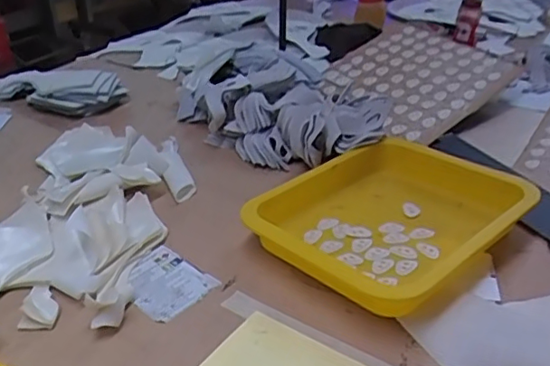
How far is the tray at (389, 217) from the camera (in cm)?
57.2
